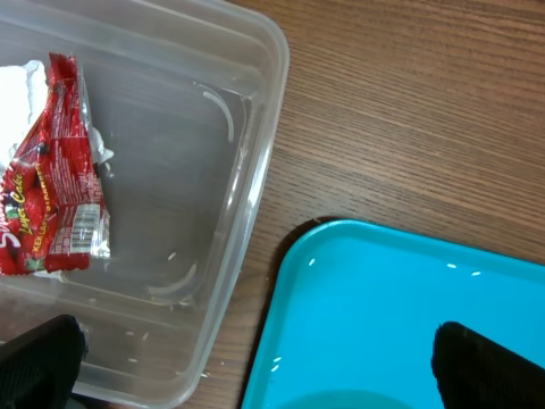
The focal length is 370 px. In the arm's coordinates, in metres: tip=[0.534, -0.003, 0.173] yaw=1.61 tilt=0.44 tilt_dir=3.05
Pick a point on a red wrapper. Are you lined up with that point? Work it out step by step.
Red wrapper: at (49, 215)
Where the gripper would land: (243, 249)
Error right in the picture ≈ -0.118 m
Error up in the picture ≈ 0.024 m
Picture right, in the arm's axes = (cos(yaw), sin(yaw)) = (cos(1.61), sin(1.61)) = (-0.039, 0.999)
Picture up, in the arm's axes = (-sin(yaw), cos(yaw)) = (-0.999, -0.039)
Move = error right · picture right + error up · picture up = -0.118 · (-0.039, 0.999) + 0.024 · (-0.999, -0.039) = (-0.019, -0.119) m
Target = tip + move = (0.534, -0.003) + (-0.019, -0.119) = (0.515, -0.122) m
Length of the move = √((-0.019)² + (-0.119)²) = 0.121 m
Lined up (within 0.02 m)? 0.121 ≥ 0.02, so no
